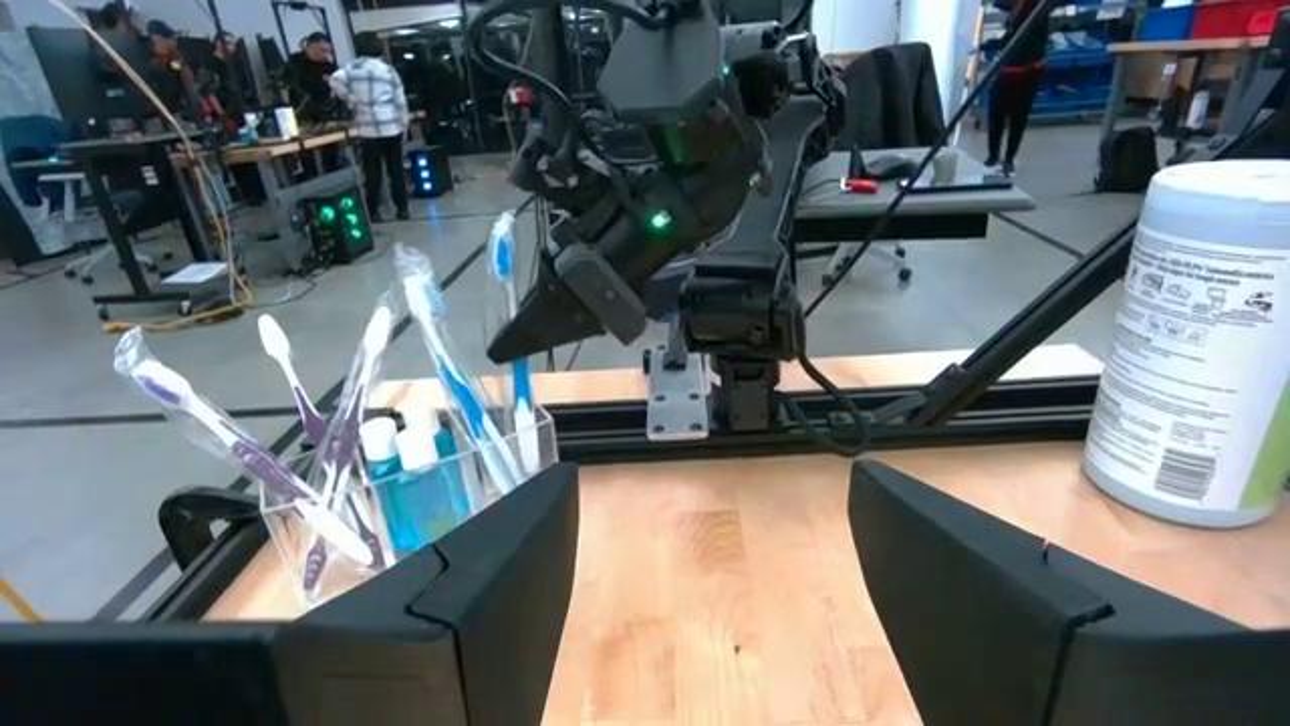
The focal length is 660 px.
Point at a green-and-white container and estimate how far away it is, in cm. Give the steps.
Pixel: (1190, 432)
Edge pixels: (1186, 166), (1186, 523)
Apparent span = 523 − 166 = 357 px
Physical span ≈ 22.1 cm
Distance = focal length × physical span / apparent span = 660 × 22.1 / 357 = 40.9 cm
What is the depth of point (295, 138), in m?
4.141
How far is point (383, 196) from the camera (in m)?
5.096
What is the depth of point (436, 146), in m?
5.342
